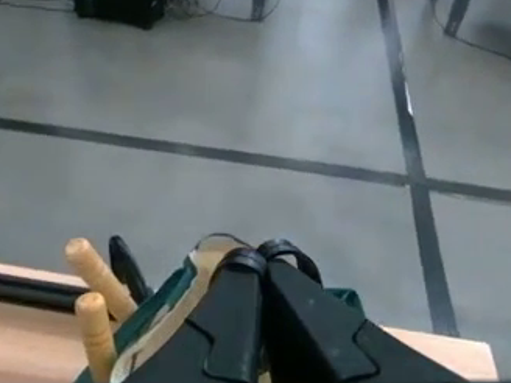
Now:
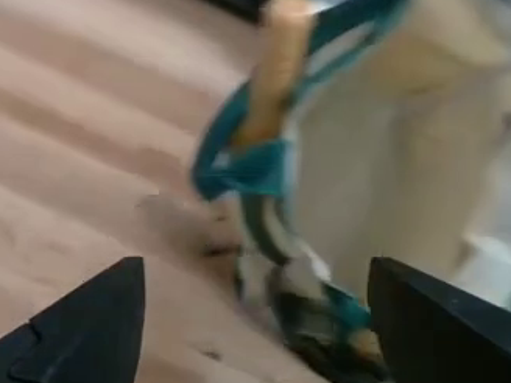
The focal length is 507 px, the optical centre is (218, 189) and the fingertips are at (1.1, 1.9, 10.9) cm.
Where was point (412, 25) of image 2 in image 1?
[195, 285]
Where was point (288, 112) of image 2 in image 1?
[107, 372]
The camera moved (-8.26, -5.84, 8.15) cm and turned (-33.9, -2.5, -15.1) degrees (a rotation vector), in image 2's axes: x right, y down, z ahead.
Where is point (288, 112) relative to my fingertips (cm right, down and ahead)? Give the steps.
Match in image 1: (107, 372)
Lens distortion: small
With the camera's turn undone = (107, 372) rotated by (33.9, 2.5, 15.1) degrees = (129, 33)
Parallax in x = 129 − 288 = -159 px
Pixels from centre = 129 − 218 = -89 px
Depth = (focal length × move right − pixels from centre × move ahead) / parallax = (507 × (-8.26) − (-89) × 8.15) / (-159) = (-4187.82 − (-725.35)) / (-159) = -3462.47 / (-159) = 21.8 cm
Right of the camera = (x − centre x) × depth / focal length = (288 − 218) × 21.8 / 507 = 3.0 cm
Down from the camera = (y − centre y) × depth / focal length = (112 − 189) × 21.8 / 507 = -3.3 cm
From the fingertips = (right, down, depth) − fingertips = (3.0, -3.3, 21.8) − (1.1, 1.9, 10.9) = (1.9, -5.2, 10.9) cm
Between the fingers? no
